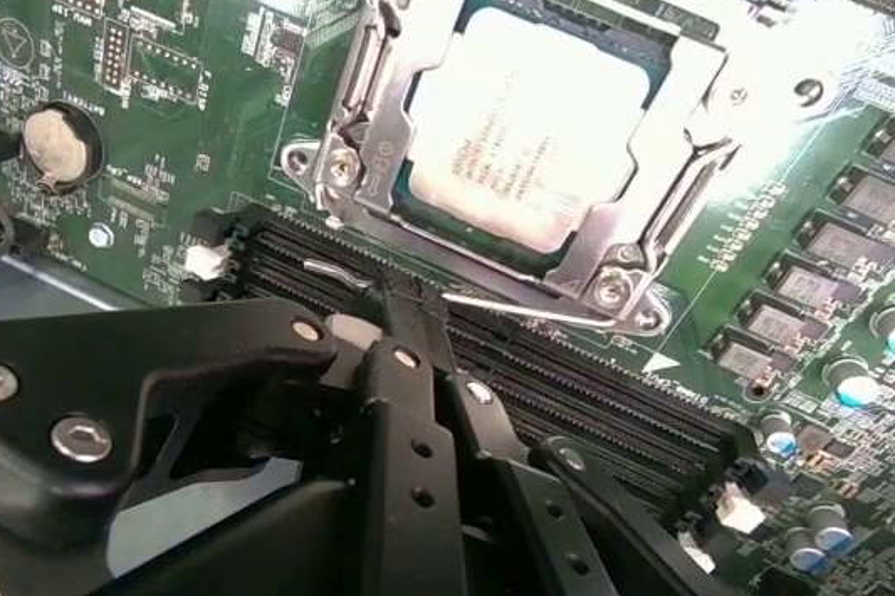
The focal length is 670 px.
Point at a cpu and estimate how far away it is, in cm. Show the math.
Pixel: (536, 120)
Edges: (423, 78), (624, 182)
Size in pixels = √((624 - 423)² + (182 - 78)²) = 226 px
Actual size ≈ 4.8 cm
Distance = focal length · actual size / size in pixels = 670 · 4.8 / 226 = 14.2 cm
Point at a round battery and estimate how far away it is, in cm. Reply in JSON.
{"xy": [59, 143], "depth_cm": 18.0}
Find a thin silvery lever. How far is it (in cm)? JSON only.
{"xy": [543, 311], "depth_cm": 16.6}
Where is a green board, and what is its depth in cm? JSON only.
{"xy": [188, 49], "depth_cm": 16.2}
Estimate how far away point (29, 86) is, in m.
0.18
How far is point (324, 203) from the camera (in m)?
0.17
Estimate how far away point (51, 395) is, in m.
0.07
